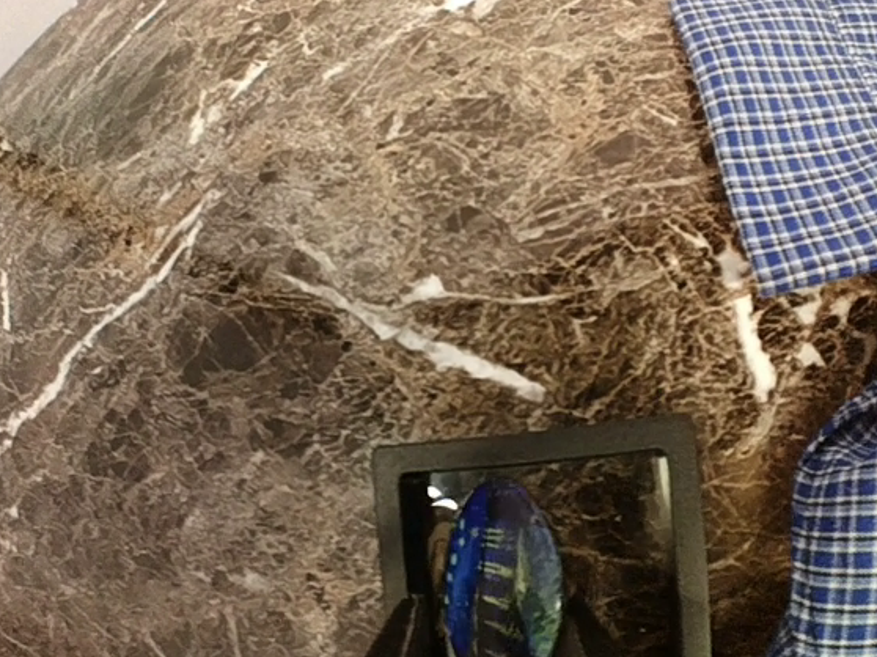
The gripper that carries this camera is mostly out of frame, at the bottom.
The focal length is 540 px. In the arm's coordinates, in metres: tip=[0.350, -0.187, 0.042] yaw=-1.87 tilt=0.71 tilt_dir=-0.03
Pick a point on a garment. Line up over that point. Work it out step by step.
Garment: at (841, 91)
Where the gripper would land: (480, 625)
Offset right in the picture ≈ 0.102 m
Offset up in the picture ≈ 0.121 m
Picture right, in the arm's axes = (cos(yaw), sin(yaw)) = (cos(-1.87), sin(-1.87)) = (-0.295, -0.956)
Picture up, in the arm's axes = (-sin(yaw), cos(yaw)) = (0.956, -0.295)
Move = offset right * picture right + offset up * picture up = 0.102 * (-0.295, -0.956) + 0.121 * (0.956, -0.295) = (0.086, -0.133) m
New position = tip + move = (0.350, -0.187) + (0.086, -0.133) = (0.436, -0.320) m
Length of the move = sqrt(0.086^2 + (-0.133)^2) = 0.158 m
Already lined up (within 0.02 m)? 0.158 >= 0.02, so no
